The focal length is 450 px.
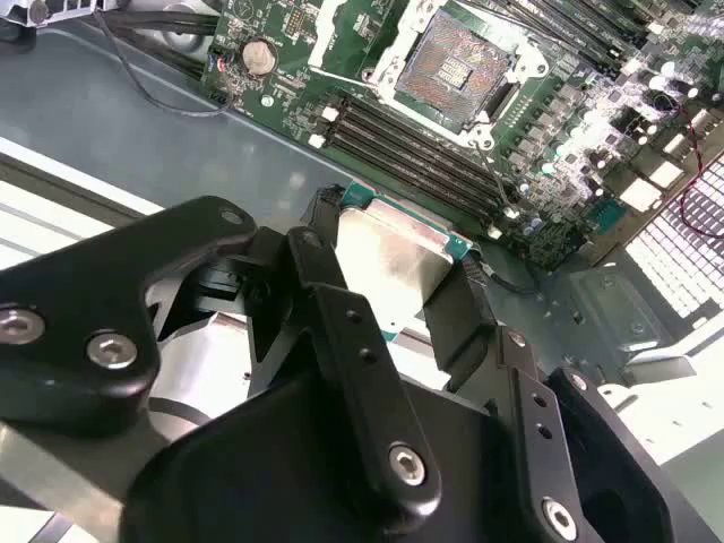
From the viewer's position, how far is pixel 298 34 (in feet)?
0.90

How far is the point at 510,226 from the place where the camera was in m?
0.35

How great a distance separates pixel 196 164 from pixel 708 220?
0.30 metres

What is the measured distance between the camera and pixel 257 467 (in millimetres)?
63

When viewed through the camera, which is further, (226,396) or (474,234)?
(226,396)

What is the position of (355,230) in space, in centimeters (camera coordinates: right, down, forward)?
(-0.1, -1.2, 14.4)

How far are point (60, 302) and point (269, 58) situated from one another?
0.831 ft

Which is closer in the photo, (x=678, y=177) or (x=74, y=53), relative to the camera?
(x=74, y=53)

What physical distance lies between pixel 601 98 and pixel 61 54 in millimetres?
330

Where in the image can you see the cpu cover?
(336,20)

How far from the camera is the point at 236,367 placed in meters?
0.43

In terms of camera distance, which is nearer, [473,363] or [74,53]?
[473,363]

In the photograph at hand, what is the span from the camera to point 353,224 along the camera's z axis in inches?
5.62

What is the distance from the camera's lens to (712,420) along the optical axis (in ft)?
1.69

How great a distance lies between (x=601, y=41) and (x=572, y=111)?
43 mm

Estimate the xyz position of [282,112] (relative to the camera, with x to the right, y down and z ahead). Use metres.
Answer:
(-0.053, -0.106, 0.304)

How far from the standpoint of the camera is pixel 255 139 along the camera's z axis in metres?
0.29

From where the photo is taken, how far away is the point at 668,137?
293 millimetres
